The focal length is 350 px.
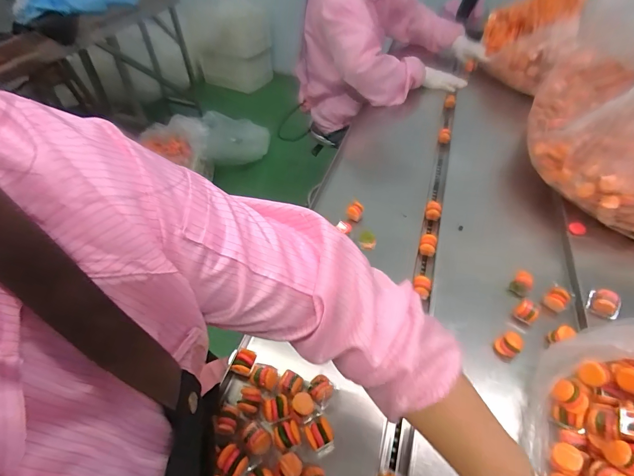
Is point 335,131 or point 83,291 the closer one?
point 83,291

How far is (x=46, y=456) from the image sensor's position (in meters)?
0.197

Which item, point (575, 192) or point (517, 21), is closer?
point (575, 192)

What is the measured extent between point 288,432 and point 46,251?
36.7 cm

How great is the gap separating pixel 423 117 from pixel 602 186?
1.858 feet

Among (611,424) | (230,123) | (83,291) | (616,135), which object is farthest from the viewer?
(230,123)

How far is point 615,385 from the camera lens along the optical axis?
0.437 m

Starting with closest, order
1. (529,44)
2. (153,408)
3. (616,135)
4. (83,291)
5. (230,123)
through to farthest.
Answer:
1. (83,291)
2. (153,408)
3. (616,135)
4. (529,44)
5. (230,123)

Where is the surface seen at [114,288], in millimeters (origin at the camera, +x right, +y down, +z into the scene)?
(-116, 29, 201)

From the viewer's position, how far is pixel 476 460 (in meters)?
0.310

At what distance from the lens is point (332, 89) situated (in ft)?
3.917

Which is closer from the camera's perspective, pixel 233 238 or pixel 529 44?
pixel 233 238

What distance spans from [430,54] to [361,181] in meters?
0.495

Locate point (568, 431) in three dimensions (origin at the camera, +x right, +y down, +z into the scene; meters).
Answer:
(0.307, 0.236, 0.427)

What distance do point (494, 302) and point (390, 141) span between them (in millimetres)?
606

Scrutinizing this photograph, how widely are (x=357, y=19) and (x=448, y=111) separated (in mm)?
365

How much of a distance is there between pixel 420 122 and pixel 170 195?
100.9cm

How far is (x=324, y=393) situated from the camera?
1.564ft

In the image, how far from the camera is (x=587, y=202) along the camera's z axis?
64.3cm

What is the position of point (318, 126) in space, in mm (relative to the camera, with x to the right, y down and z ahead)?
(5, -415, 1305)

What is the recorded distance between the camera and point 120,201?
0.665 feet

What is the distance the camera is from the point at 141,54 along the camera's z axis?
195.5 cm

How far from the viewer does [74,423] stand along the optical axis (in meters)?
0.211
